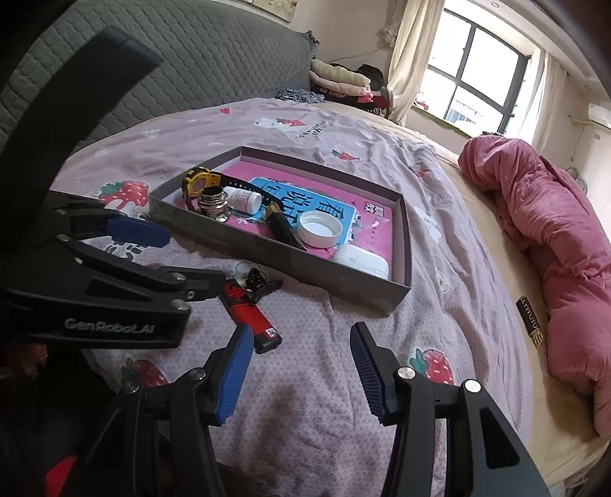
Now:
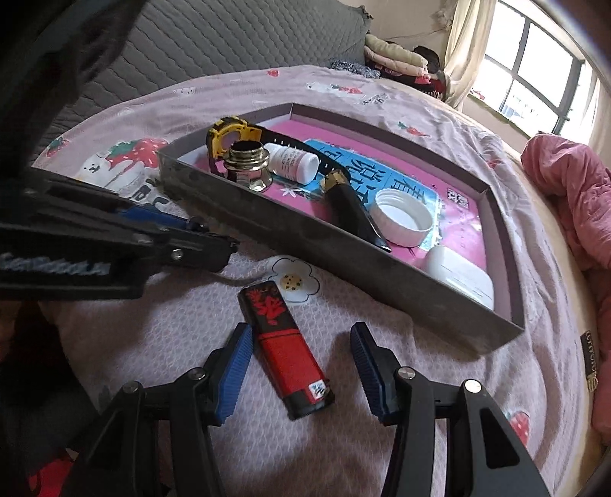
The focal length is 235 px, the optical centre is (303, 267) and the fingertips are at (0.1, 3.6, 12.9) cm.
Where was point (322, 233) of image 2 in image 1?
[266, 245]
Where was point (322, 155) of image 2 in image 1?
[264, 192]
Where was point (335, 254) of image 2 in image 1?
[275, 257]
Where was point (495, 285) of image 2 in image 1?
[394, 266]
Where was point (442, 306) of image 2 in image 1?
[347, 280]
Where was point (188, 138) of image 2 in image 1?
[168, 184]
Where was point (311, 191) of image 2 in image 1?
[257, 218]
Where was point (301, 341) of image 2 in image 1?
[256, 306]
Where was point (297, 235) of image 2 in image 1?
[249, 247]
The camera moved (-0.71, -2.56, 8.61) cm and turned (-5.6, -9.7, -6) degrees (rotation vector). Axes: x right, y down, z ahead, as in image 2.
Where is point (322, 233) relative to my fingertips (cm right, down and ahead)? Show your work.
In image 1: (266, 245)
Lens distortion: too large to triangulate
Depth: about 12.1 cm
Right of the camera = (x - centre x) * depth / focal length = (322 - 303) * 12.1 / 235 = 1.0 cm
Down from the camera = (y - centre y) * depth / focal length = (233 - 267) * 12.1 / 235 = -1.8 cm
From the fingertips = (right, down, depth) - fingertips = (1.0, -1.8, 12.1) - (0.1, 3.6, 12.9) = (0.9, -5.4, -0.8) cm
Between the fingers? no
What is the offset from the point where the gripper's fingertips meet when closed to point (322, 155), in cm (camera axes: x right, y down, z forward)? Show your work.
In image 1: (264, 192)
Lens distortion: too large to triangulate
Depth: about 19.2 cm
Right of the camera: about 1.7 cm
Down from the camera: about -10.0 cm
From the fingertips = (right, down, depth) - fingertips = (1.7, -10.0, 19.2) - (0.1, 3.6, 12.9) = (1.6, -13.6, 6.3) cm
Between the fingers? no
